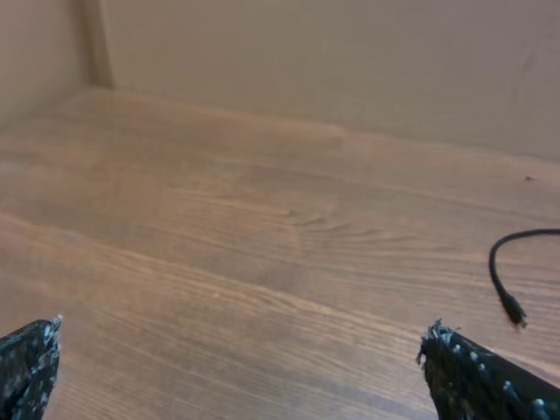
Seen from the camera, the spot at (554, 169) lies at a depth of 55.5 centimeters.
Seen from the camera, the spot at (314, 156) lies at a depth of 54.6 centimeters.
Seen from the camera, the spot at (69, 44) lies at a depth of 65.1 centimeters.
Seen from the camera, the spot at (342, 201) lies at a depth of 46.5 centimeters.
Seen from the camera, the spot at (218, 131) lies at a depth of 58.9 centimeters.
